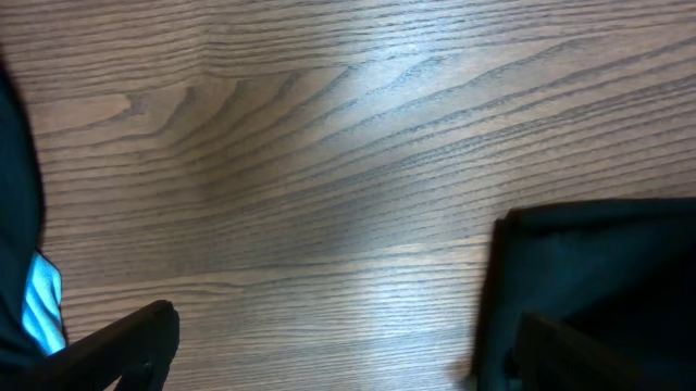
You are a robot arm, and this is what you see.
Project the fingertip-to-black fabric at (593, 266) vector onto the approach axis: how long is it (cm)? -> 12.6 cm
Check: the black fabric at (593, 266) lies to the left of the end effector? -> no
